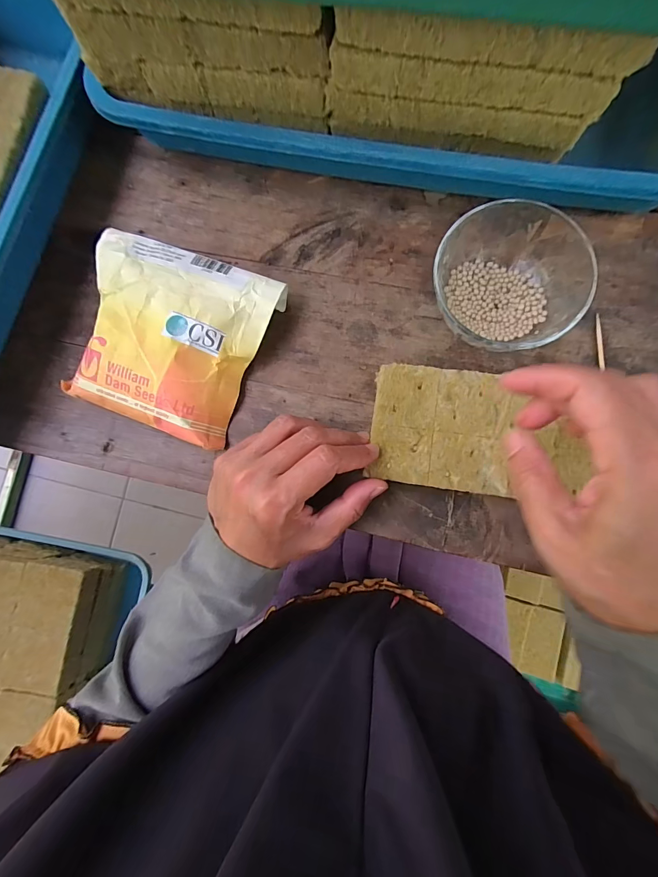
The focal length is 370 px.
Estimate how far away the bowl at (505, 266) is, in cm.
24.3
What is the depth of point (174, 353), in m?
0.240
